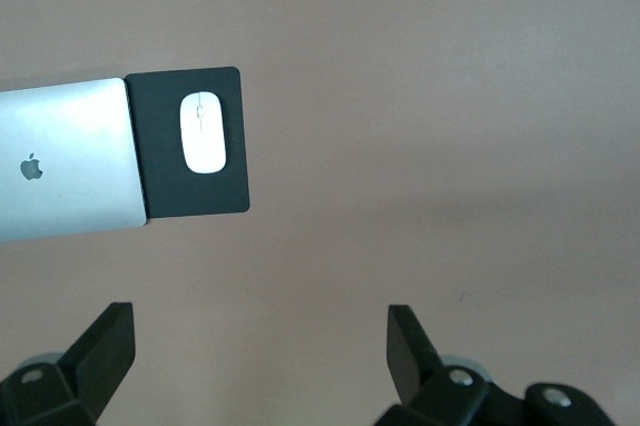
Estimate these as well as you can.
- The mouse — how wide is it in reality? Answer in meters. Digits only.
= 0.058
- Give me a length estimate for the mouse. Answer in meters. Digits only.
= 0.114
- Give the depth of the mouse relative to the camera. Answer in meters. Digits only.
= 0.602
